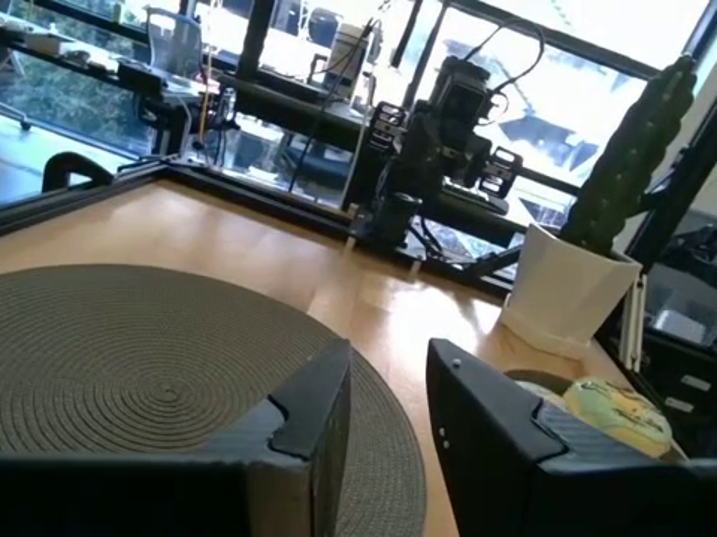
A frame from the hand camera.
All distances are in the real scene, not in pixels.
Operator: The spot at pixel (336,373) and the spot at pixel (145,217): distance? Round it.
Robot: Approx. 24 inches
Operator: The spot at pixel (82,402) and the spot at pixel (557,322): distance? Round it.
Robot: Approx. 22 inches
Operator: The spot at pixel (487,184) and the spot at pixel (610,321): distance? Round it.
Robot: Approx. 14 inches
Operator: Depth estimate for the spot at pixel (82,402), please. Round it.
Robot: Approx. 12 inches
Operator: From this vantage point, how far off is the spot at pixel (38,404)? Round it.
Robot: Approx. 11 inches
Operator: what is distance of the spot at pixel (557,322) to the camera
Round it.
Robot: Approx. 25 inches
